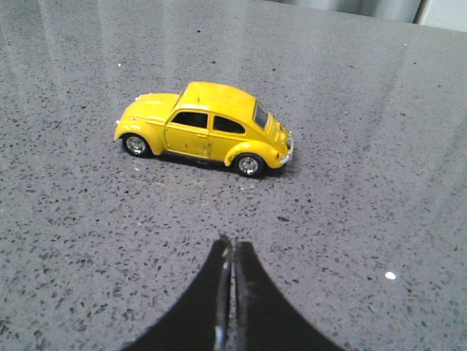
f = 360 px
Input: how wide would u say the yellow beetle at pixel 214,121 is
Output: It measures about 1.9 in.
